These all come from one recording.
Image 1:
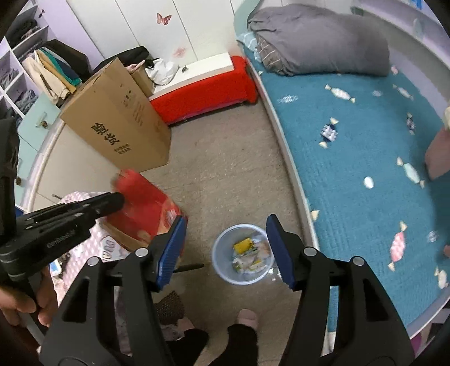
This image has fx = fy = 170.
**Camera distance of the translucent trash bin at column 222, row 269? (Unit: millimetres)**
673mm.

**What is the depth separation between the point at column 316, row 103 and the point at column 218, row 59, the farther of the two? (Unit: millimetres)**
478mm.

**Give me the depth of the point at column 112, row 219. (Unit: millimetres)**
153mm.

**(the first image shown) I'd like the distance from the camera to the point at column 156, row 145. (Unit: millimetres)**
1172mm.

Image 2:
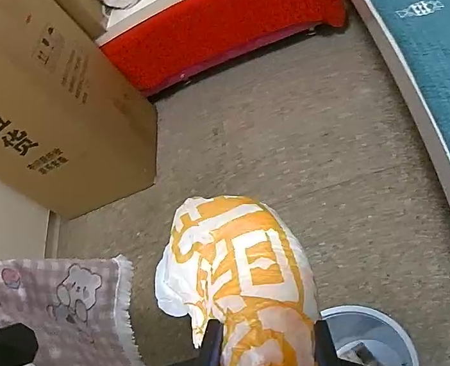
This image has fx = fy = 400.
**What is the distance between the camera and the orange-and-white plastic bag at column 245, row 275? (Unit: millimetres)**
128mm.

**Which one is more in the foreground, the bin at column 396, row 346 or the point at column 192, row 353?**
The bin at column 396, row 346.

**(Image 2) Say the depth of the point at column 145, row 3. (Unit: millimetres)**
1210mm.

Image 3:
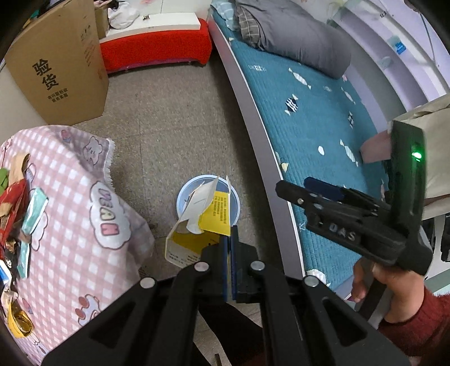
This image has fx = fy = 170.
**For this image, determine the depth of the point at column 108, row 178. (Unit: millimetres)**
426mm.

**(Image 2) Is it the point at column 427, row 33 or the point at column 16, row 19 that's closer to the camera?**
The point at column 427, row 33.

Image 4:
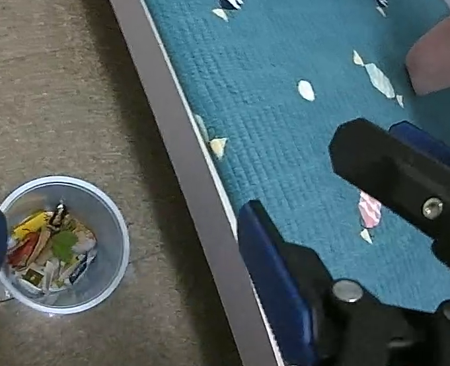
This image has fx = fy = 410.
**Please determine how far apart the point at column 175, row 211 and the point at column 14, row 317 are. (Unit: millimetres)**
477mm.

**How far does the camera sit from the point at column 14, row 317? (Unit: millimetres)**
806mm.

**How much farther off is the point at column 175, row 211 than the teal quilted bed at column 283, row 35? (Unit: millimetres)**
257mm.

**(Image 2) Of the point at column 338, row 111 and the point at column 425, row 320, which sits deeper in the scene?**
The point at column 338, row 111.

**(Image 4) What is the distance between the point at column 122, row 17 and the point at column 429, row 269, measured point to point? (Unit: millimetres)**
883mm.

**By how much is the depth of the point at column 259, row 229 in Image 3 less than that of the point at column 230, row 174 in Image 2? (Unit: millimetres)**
255mm.

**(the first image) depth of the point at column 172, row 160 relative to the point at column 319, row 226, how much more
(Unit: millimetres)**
850mm.

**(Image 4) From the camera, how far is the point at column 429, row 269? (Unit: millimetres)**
842mm.

